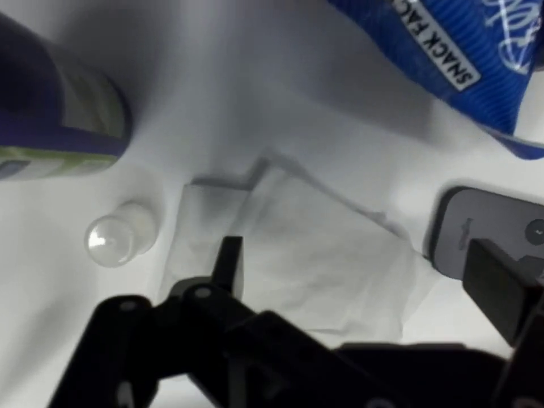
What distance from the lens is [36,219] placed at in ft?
0.660

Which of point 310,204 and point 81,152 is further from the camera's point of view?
point 310,204

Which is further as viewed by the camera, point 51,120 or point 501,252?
point 501,252

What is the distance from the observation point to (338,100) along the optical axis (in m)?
0.203

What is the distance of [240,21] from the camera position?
19.7 centimetres

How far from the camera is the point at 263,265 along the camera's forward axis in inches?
8.25

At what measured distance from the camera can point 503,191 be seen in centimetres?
21.2

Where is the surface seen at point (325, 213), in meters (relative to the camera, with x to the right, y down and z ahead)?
(0.027, 0.005, 0.208)

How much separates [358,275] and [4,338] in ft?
0.588

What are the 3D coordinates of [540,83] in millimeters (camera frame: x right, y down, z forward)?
(134, -60, 208)

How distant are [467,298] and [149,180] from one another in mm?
173

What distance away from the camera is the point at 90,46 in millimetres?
195

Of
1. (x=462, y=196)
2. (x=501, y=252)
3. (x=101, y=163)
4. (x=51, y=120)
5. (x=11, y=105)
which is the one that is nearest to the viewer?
(x=11, y=105)

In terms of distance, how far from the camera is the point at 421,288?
0.215 meters

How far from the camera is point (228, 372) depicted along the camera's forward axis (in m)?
0.098

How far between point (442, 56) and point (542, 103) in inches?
4.20

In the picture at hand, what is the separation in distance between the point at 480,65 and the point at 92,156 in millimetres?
144

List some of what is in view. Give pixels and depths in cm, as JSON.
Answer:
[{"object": "grey remote", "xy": [498, 218], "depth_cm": 20.6}, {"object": "paper towel", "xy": [317, 266], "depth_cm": 21.0}]
